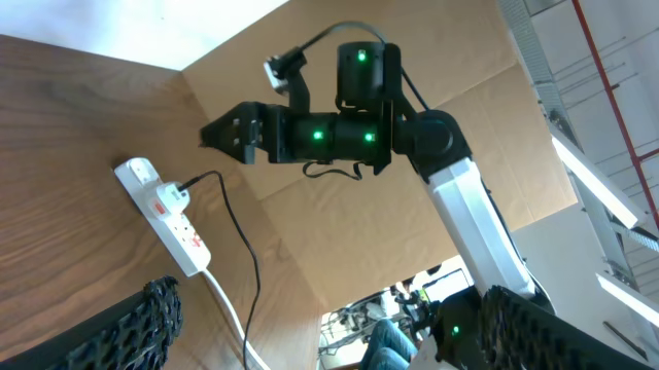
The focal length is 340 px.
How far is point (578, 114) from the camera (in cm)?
260.4
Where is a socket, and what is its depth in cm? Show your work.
Position in the image: (136, 173)
Edge pixels: (134, 159), (207, 263)
Size in pixels = √((207 - 134)² + (263 - 159)²) = 127 px
Real size ≈ 20.3 cm
Distance = focal length × real size / size in pixels = 340 × 20.3 / 127 = 54.3 cm
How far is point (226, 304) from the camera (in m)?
0.597
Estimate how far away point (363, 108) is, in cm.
37.5
